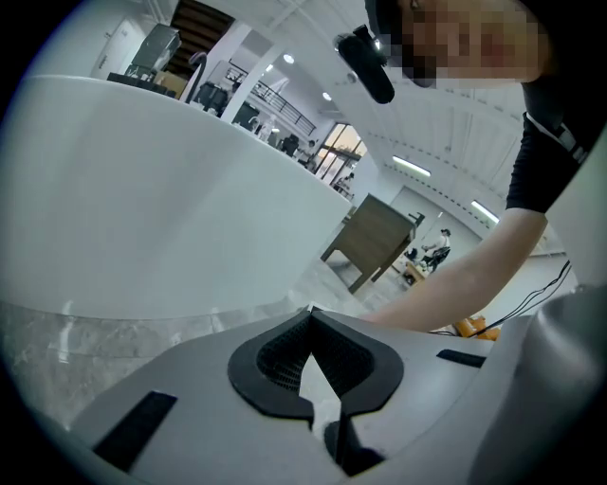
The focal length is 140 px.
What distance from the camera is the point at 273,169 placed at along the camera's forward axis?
26.3 cm

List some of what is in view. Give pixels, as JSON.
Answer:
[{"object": "high ceiling", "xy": [465, 128]}]

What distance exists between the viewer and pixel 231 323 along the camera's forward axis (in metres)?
0.452

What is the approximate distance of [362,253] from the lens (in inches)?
45.13

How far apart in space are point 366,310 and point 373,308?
0.132 m

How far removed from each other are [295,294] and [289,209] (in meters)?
0.579

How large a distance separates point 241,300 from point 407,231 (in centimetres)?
111.6

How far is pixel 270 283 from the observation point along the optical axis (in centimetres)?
53.3

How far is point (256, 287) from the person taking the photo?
0.490 metres

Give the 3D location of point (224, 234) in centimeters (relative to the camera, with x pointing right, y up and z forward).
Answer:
(-18.2, 1.6, 28.9)

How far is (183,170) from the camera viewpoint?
0.556 feet

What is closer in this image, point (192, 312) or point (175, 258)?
point (175, 258)

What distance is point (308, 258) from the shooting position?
58.9cm

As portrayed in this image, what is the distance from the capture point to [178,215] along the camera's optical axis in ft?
0.669

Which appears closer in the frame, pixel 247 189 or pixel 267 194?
pixel 247 189

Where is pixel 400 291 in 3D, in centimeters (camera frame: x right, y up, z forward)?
(163.2, -87.4, 219.0)

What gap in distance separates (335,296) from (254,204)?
0.916m

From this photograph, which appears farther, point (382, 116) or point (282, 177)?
point (382, 116)
